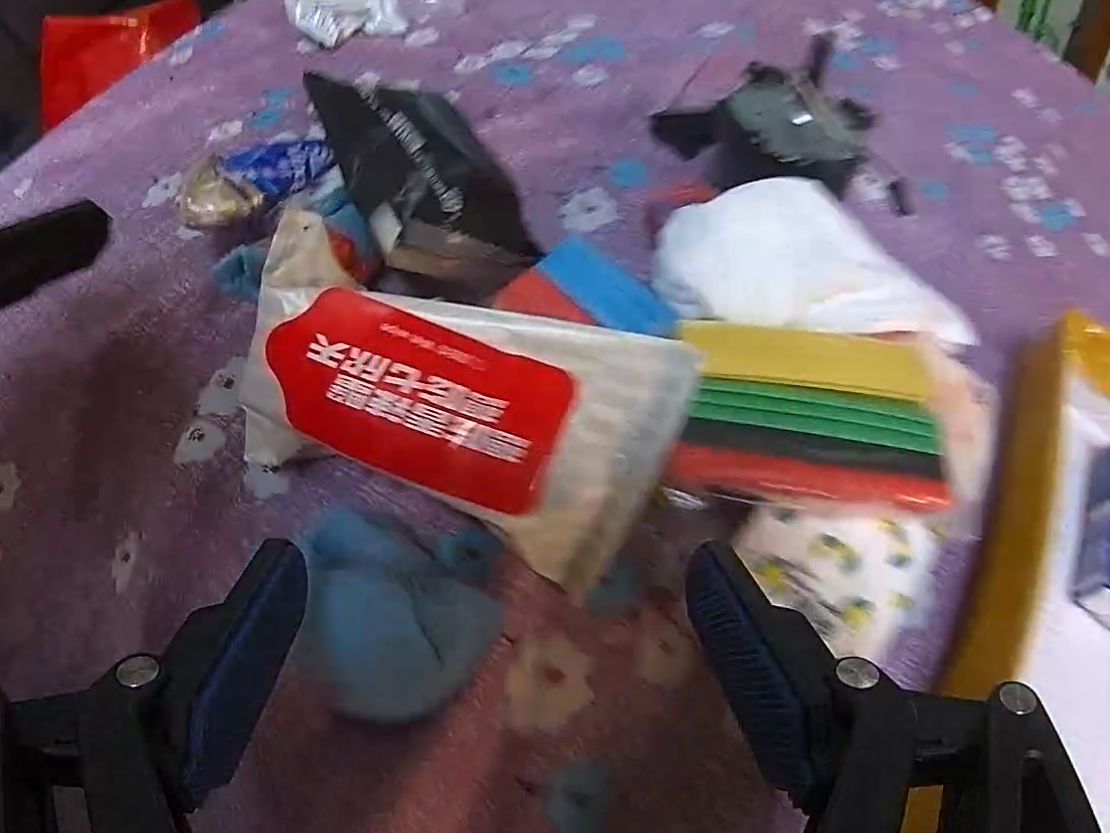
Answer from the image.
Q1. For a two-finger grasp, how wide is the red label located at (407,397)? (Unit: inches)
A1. ~1.6 in

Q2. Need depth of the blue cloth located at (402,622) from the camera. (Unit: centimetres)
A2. ~15.8 cm

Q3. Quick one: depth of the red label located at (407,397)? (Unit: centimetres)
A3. ~15.2 cm

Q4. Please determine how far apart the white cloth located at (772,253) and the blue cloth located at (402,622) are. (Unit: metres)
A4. ~0.151 m

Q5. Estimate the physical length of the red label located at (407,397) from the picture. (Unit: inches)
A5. ~3.1 in

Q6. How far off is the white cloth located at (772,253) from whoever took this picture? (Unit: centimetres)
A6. ~16.6 cm

